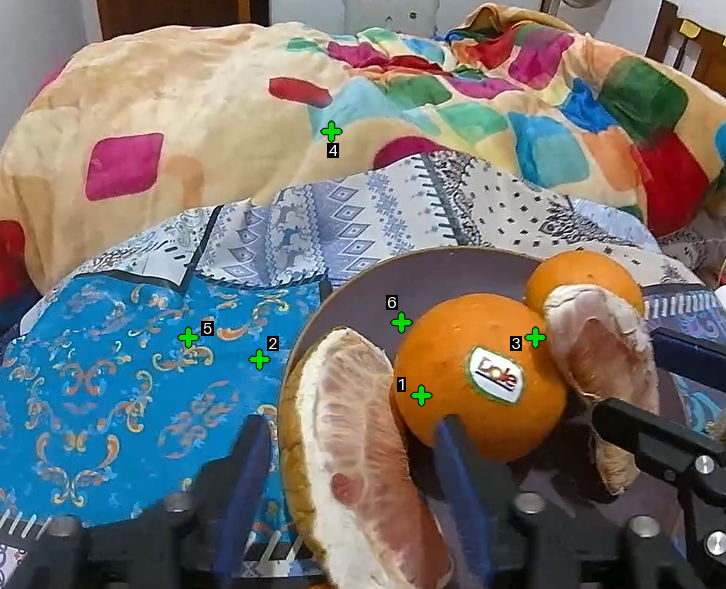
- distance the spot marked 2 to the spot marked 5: 4.0 cm
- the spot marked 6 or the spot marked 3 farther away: The spot marked 6
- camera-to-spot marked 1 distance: 13.1 cm
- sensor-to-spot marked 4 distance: 36.9 cm
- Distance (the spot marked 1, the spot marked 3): 4.3 cm
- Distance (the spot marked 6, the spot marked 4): 24.9 cm
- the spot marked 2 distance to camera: 18.4 cm
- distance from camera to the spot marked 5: 18.8 cm
